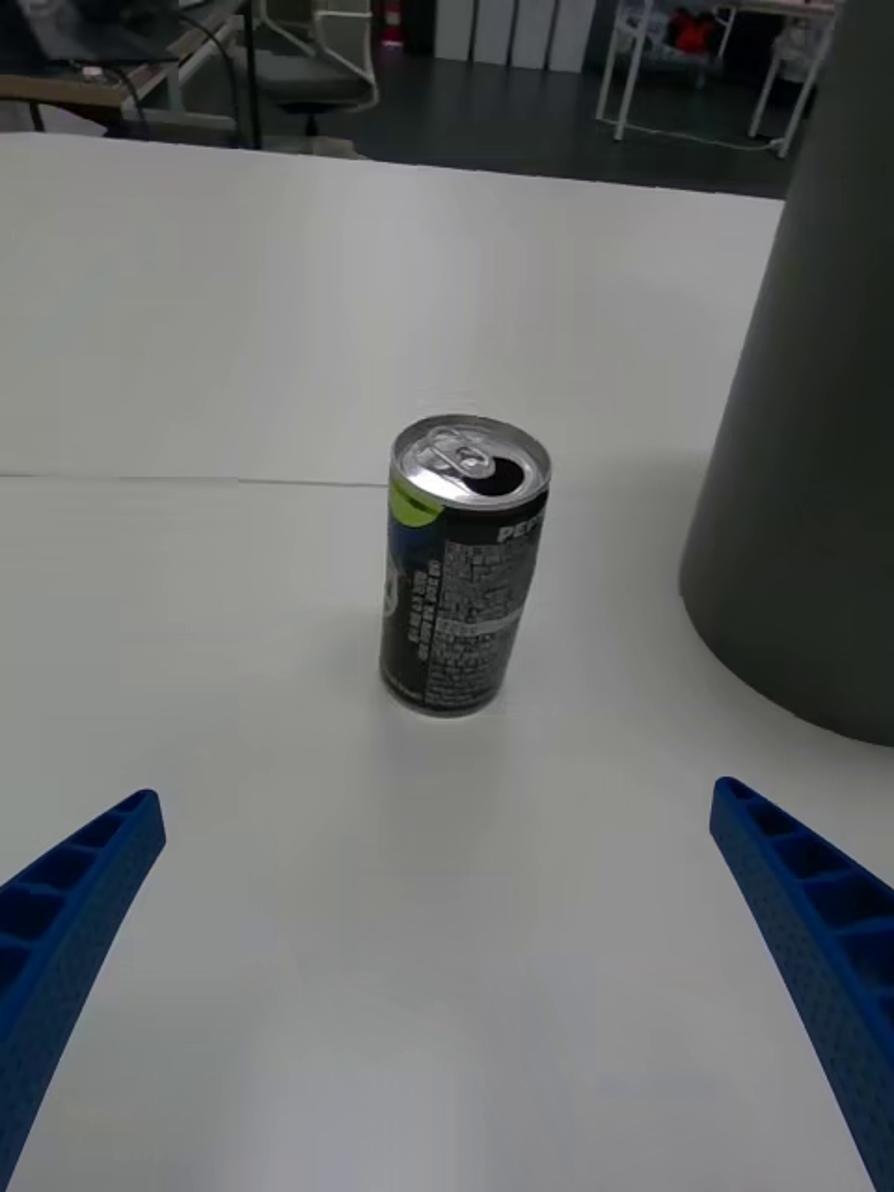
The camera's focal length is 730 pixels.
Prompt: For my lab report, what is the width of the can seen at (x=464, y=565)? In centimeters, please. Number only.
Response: 5.0

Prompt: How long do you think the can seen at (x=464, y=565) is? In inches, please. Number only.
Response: 4.5

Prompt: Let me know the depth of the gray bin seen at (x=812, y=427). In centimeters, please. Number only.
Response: 24.7

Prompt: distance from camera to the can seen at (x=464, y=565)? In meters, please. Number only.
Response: 0.233

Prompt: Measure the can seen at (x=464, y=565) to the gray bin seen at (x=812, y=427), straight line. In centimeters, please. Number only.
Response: 12.9

